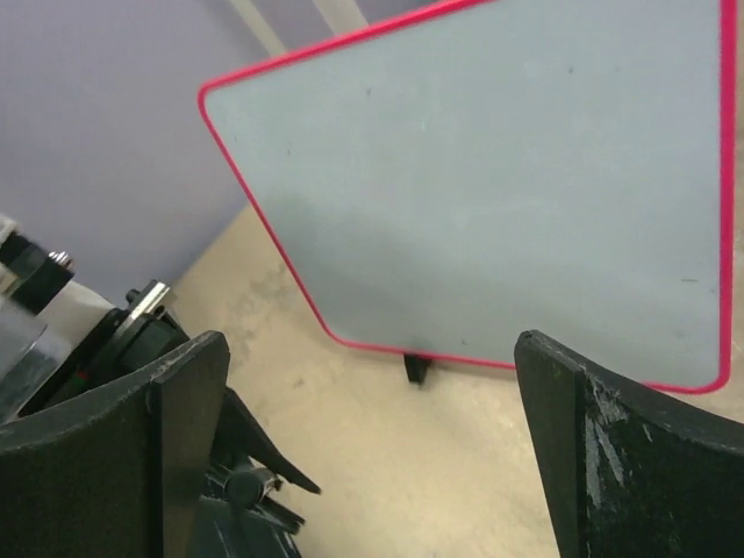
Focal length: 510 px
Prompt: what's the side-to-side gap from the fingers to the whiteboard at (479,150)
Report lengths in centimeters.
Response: For the whiteboard at (479,150): 6.3 centimeters to the right.

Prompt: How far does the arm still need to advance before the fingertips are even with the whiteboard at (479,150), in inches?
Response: Still 7.1 inches.

